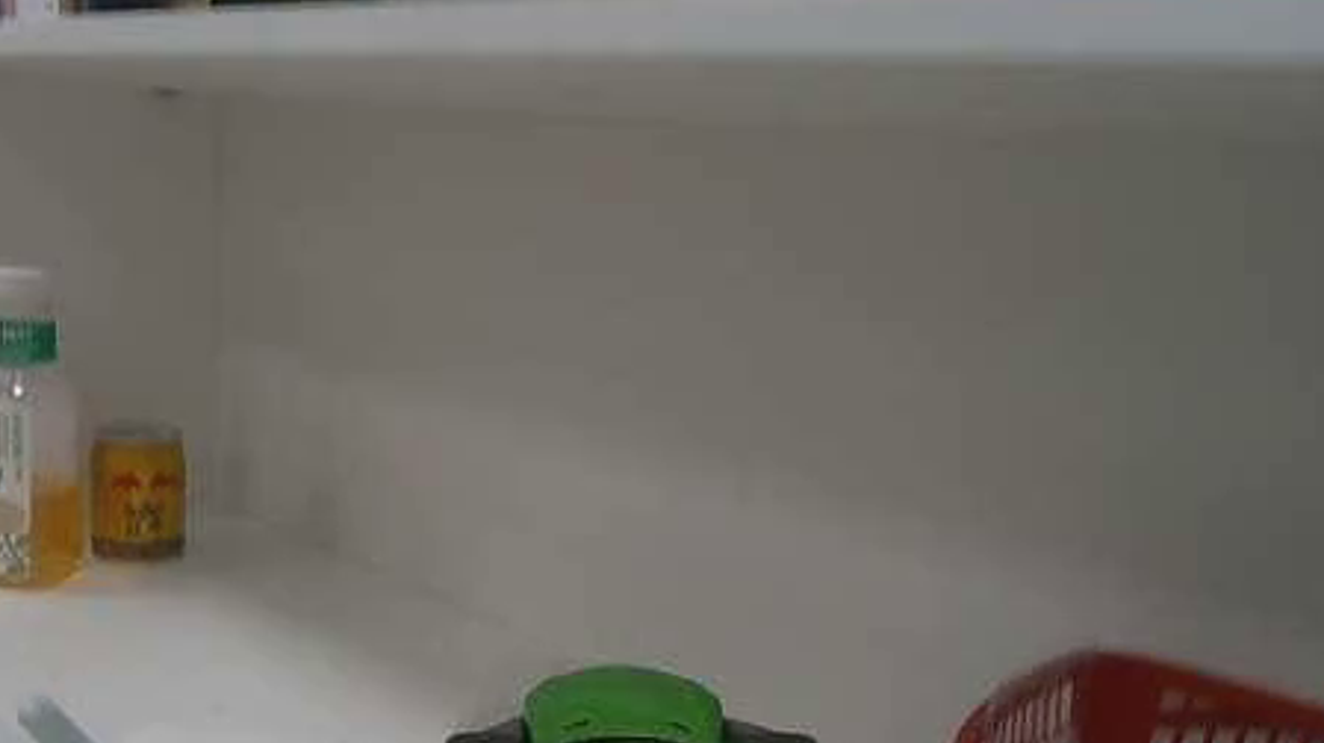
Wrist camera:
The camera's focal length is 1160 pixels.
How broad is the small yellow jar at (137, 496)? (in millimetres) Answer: Best guess: 64 millimetres.
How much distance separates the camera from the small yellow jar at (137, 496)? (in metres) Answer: It's about 0.798 metres away.
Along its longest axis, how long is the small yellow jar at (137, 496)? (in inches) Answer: 3.7 inches or so.
